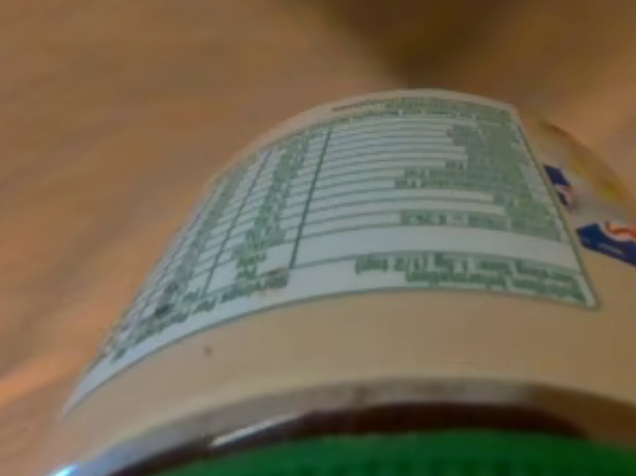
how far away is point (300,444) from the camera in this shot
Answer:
About 46 mm.
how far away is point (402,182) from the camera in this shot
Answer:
About 67 mm.
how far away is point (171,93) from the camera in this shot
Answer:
About 178 mm.
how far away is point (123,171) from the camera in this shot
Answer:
About 187 mm.
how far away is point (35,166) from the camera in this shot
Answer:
About 192 mm.
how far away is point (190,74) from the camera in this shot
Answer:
About 175 mm.
